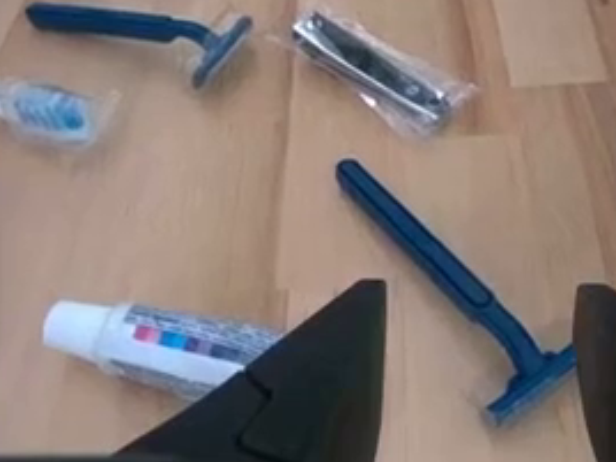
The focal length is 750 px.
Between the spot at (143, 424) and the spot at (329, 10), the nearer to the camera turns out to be the spot at (143, 424).
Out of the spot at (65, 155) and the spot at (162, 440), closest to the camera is the spot at (162, 440).
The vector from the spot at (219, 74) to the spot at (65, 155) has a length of 3 inches.
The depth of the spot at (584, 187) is 10 inches.
